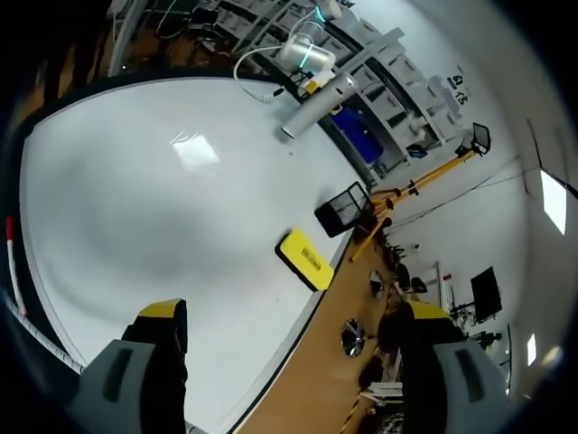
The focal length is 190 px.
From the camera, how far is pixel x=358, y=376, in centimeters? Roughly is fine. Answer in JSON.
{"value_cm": 123}
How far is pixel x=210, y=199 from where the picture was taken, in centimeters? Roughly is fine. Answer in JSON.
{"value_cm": 26}
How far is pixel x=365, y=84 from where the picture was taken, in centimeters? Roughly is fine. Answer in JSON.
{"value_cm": 139}
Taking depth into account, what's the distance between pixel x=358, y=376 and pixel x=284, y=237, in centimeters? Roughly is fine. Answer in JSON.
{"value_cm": 175}
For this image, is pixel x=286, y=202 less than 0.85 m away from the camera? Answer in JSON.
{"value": true}
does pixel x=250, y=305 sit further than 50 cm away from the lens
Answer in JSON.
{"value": false}
